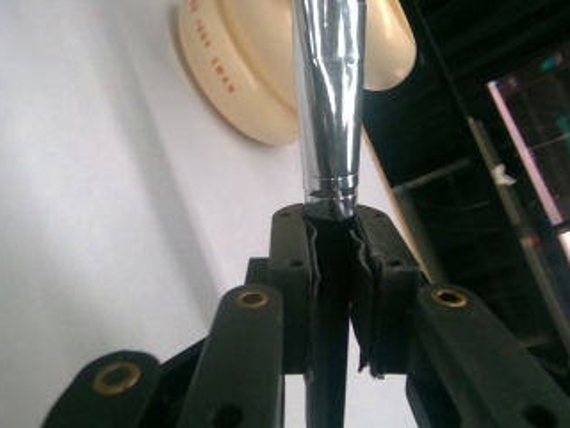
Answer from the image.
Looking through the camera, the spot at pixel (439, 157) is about 159.3 centimetres away.
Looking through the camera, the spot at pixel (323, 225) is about 9.3 centimetres away.
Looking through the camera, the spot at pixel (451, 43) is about 184.8 centimetres away.
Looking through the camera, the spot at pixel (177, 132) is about 17.9 centimetres away.
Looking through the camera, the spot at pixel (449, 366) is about 5.6 centimetres away.
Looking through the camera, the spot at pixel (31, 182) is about 11.7 centimetres away.
